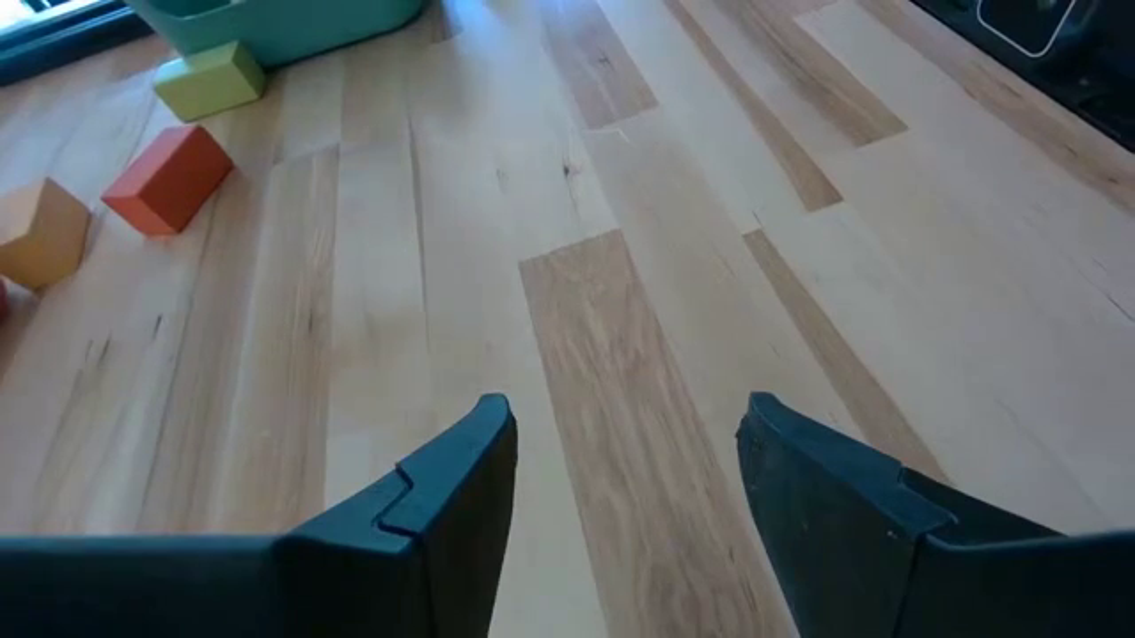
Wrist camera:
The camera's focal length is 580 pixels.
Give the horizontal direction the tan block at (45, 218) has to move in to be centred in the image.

Right

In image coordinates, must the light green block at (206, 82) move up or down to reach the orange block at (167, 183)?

Down

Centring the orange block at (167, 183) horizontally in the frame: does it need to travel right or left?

Right

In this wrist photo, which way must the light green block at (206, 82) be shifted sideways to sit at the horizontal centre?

Right

